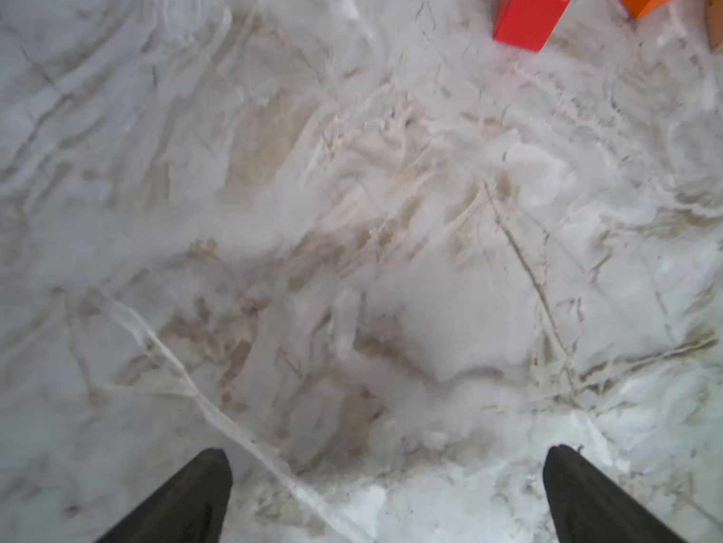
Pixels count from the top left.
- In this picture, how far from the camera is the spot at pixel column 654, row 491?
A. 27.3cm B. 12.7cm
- B
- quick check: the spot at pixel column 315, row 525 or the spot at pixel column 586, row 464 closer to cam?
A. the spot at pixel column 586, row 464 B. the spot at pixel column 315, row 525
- A
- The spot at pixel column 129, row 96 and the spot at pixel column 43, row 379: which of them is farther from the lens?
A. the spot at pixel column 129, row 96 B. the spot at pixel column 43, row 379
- A
